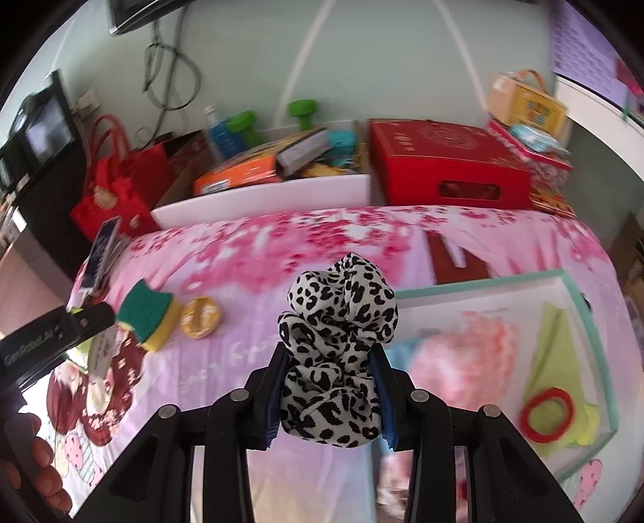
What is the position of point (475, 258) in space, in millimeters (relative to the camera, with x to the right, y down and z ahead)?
(190, -32, 275)

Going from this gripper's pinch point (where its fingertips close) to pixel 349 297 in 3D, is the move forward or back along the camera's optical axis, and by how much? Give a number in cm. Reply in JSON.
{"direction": "back", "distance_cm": 2.2}

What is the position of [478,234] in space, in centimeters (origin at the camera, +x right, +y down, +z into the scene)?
(21.4, -7.0, 29.7)

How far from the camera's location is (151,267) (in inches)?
13.14

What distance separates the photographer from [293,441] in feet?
0.600

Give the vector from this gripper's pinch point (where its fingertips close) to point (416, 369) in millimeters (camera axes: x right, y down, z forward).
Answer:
(59, 21, 22)

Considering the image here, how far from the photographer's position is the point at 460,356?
0.432 ft

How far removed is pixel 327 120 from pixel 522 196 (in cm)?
49.7

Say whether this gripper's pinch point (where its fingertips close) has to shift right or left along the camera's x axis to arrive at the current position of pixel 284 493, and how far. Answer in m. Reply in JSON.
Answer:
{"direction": "left", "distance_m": 0.037}

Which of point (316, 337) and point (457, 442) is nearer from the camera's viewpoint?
point (457, 442)

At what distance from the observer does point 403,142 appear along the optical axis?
15.86 inches

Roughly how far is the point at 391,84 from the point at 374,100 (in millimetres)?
63

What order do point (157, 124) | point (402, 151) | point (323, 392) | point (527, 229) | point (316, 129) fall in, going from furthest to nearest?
1. point (157, 124)
2. point (316, 129)
3. point (402, 151)
4. point (527, 229)
5. point (323, 392)

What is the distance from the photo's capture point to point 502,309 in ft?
0.748

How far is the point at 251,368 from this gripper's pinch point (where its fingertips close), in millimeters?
135

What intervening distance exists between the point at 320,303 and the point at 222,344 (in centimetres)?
18.9

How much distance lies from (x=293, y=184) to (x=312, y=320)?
0.303 m

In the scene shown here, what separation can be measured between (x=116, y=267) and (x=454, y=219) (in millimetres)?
601

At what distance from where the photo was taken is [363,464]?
166mm

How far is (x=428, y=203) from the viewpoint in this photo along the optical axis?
0.406 meters

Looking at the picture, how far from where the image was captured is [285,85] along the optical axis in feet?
1.489

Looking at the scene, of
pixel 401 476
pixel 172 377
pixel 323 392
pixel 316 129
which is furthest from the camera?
pixel 316 129

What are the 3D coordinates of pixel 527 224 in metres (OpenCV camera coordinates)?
(0.329, -0.097, 0.298)

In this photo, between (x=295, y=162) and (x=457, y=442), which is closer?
(x=457, y=442)

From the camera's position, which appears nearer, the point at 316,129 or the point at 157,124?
the point at 316,129

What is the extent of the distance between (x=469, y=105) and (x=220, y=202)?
658 millimetres

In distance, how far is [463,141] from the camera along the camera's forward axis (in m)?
0.411
